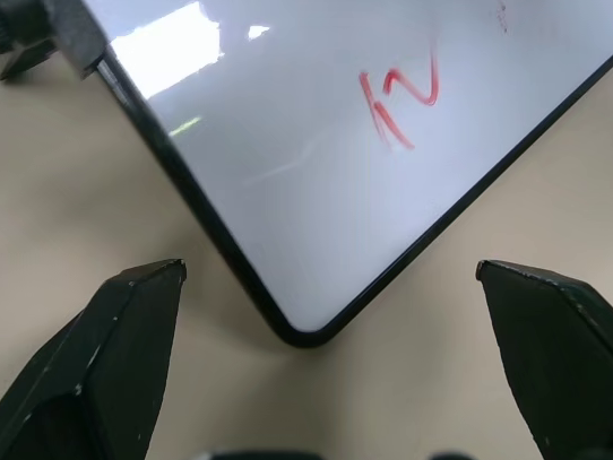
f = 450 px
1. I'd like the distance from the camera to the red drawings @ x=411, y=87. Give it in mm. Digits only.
123
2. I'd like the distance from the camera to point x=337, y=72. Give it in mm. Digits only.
111
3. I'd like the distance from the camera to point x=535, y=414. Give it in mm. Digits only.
81
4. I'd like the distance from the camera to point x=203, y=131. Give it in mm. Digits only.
93
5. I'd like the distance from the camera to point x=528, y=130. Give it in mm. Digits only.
148
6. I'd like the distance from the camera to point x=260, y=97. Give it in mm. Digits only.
100
